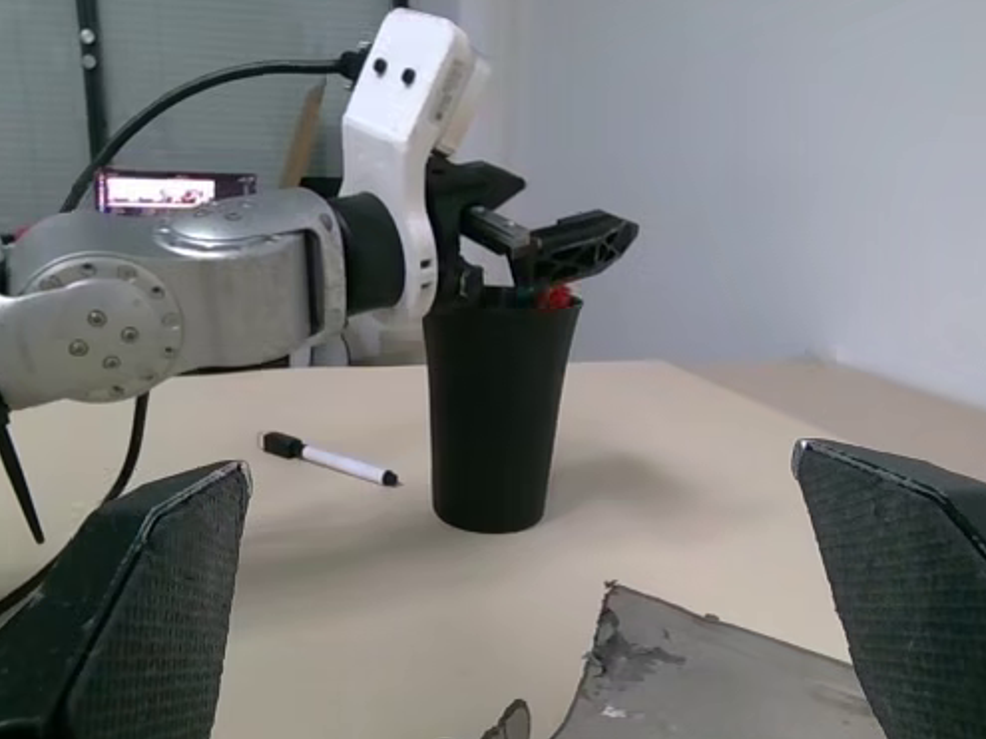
With x increasing toward the image's left edge, which of the white marker at x=279, y=445 or the black cup at x=496, y=355 has the smaller x?
The black cup.

If a laser dot intended for the white marker at x=279, y=445 fell on the black cup at x=496, y=355, would the dot be off to the left or right of where it should be?
Right.

